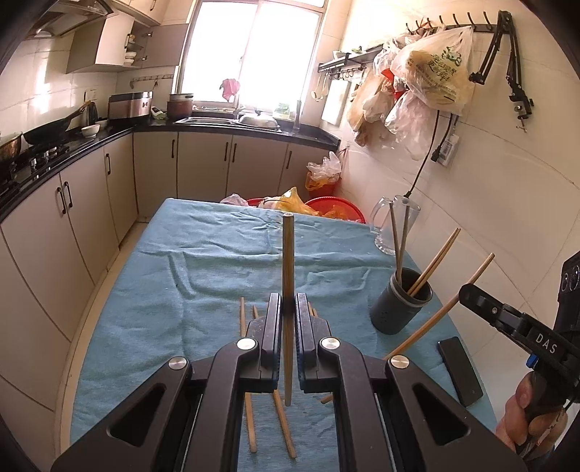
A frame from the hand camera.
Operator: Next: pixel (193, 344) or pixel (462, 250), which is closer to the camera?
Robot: Pixel (193, 344).
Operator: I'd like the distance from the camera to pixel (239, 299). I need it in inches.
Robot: 13.7 inches.
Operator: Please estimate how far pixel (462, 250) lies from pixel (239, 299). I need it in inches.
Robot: 24.0 inches.
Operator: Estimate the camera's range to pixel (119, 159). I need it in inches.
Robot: 40.2 inches.
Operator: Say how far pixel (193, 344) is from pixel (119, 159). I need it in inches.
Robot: 53.5 inches.
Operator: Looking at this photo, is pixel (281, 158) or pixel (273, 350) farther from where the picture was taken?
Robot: Pixel (281, 158).
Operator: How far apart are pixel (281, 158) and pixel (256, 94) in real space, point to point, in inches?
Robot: 31.0 inches.
